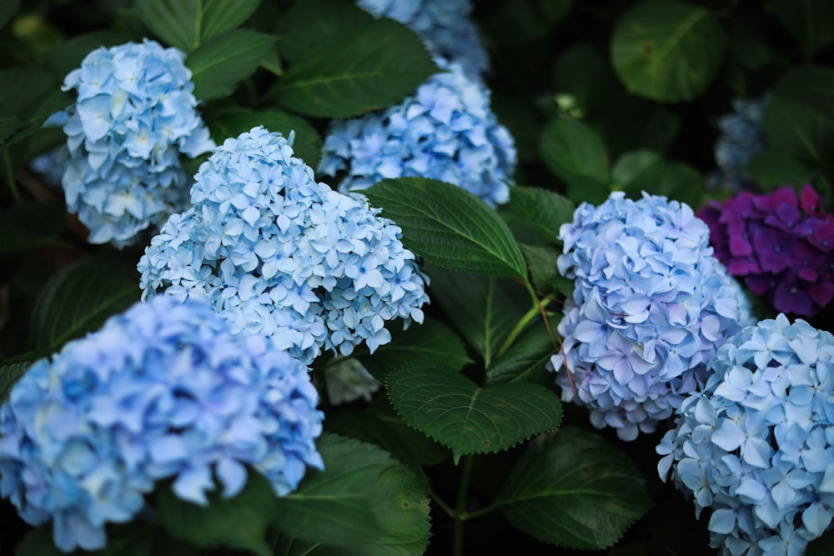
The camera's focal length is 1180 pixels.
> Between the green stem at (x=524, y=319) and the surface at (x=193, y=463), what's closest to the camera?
The surface at (x=193, y=463).
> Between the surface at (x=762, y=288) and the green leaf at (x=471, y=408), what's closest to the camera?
The green leaf at (x=471, y=408).
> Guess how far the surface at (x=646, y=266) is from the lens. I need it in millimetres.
705 mm.
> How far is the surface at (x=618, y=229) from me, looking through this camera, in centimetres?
73.1 cm.
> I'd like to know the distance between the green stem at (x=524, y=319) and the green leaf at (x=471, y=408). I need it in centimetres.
10.8 cm.
